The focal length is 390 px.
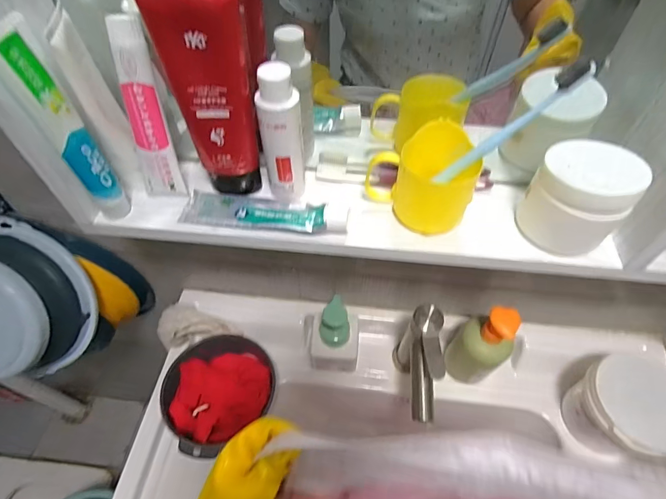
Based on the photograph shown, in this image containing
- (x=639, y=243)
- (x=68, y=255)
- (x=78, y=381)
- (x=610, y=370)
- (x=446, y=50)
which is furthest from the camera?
(x=78, y=381)

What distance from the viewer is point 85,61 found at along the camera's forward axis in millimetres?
331

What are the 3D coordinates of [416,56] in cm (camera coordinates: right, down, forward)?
(16.4, -37.9, 76.4)

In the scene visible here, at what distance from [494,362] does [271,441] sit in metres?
0.368

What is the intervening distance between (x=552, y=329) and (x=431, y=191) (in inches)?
18.00

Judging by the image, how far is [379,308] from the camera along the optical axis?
0.679 meters

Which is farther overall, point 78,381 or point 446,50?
point 78,381

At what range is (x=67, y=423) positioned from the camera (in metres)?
1.337

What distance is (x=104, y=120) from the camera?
1.139ft

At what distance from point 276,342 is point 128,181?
0.375 m

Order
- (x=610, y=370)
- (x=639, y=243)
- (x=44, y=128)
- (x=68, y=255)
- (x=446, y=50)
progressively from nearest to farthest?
(x=44, y=128) < (x=639, y=243) < (x=610, y=370) < (x=68, y=255) < (x=446, y=50)

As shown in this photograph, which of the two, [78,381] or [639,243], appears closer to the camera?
[639,243]

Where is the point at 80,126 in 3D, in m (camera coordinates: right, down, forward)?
(-0.210, -0.102, 0.323)

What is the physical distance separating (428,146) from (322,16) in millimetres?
608

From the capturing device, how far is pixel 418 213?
0.361 m

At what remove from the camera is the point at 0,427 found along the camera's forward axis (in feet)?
4.685

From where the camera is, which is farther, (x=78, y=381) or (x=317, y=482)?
(x=78, y=381)

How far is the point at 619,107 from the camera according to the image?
14.90 inches

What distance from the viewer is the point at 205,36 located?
0.292 m

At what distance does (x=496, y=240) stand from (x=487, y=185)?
60 millimetres

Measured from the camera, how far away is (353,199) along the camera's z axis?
392 mm

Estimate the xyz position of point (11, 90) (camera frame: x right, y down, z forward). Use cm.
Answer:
(-22.6, -11.2, 27.4)

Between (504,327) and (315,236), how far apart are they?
295 mm
